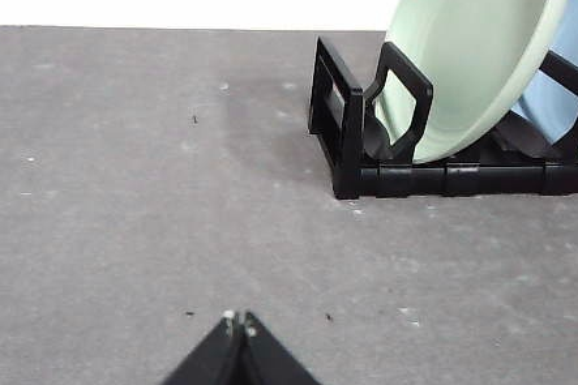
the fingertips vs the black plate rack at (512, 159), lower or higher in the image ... lower
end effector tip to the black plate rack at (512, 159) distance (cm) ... 37
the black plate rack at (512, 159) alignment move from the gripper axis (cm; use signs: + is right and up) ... (20, -5)
